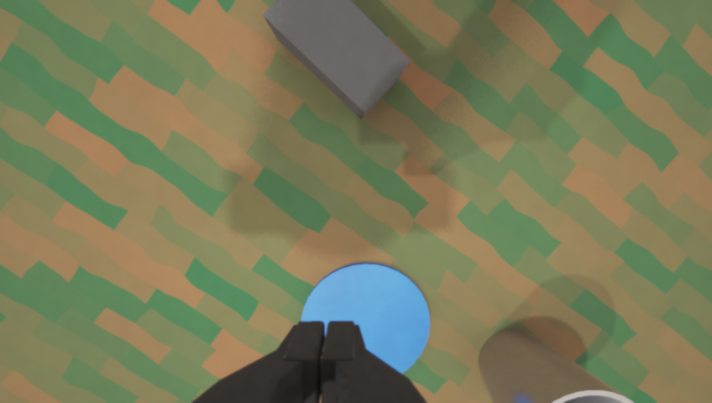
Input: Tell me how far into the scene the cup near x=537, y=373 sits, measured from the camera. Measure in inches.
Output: About 7.5 inches.
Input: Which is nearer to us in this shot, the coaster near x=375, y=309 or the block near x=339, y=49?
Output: The block.
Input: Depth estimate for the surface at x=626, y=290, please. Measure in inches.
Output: About 9.7 inches.
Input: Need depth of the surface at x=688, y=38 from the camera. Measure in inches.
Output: About 8.7 inches.
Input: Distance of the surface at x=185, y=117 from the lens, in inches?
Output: About 8.7 inches.
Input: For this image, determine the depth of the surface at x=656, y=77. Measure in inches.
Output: About 8.9 inches.
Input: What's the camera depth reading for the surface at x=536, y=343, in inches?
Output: About 8.8 inches.
